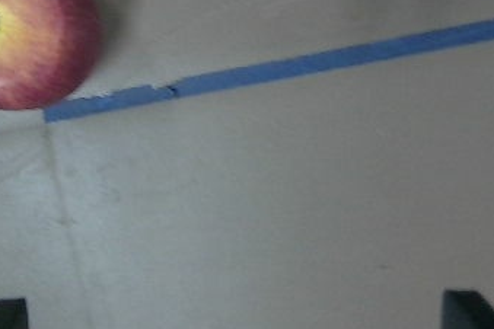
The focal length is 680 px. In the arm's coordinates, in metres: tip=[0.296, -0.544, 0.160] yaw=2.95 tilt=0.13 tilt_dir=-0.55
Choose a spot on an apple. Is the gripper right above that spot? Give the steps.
Apple: pixel (10, 21)
Spot straight below the gripper: (251, 155)
Gap right in the picture: about -0.099 m
Gap up in the picture: about 0.069 m
Picture right, in the arm's axes = (cos(yaw), sin(yaw)) = (cos(2.95), sin(2.95)) = (-0.982, 0.190)
Picture up, in the arm's axes = (-sin(yaw), cos(yaw)) = (-0.190, -0.982)
Move = gap right * picture right + gap up * picture up = -0.099 * (-0.982, 0.190) + 0.069 * (-0.190, -0.982) = (0.084, -0.087) m
Goal = tip + move = (0.296, -0.544) + (0.084, -0.087) = (0.380, -0.631) m
Length of the move = sqrt(0.084^2 + (-0.087)^2) = 0.121 m
Lined up (within 0.02 m)? 0.121 >= 0.02, so no
